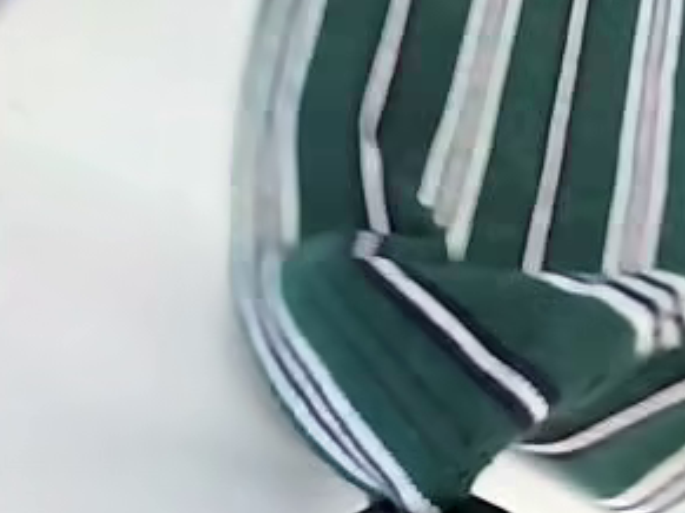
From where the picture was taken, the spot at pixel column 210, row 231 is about 0.15m away.
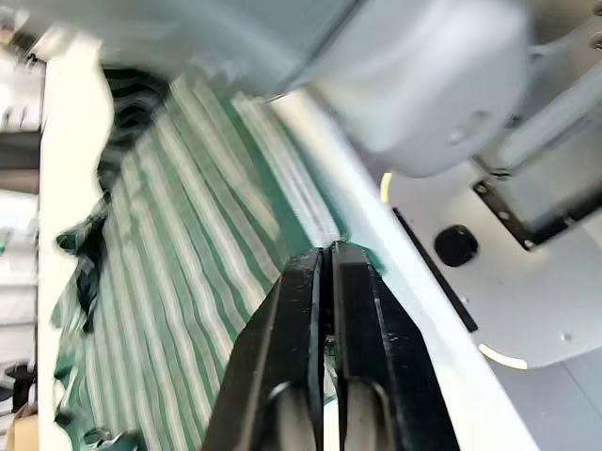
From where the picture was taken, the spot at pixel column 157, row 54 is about 0.10m away.
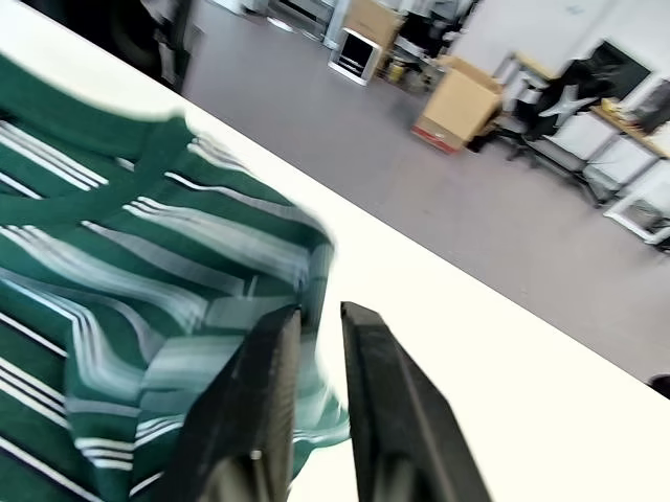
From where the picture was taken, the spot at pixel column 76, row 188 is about 0.19m away.
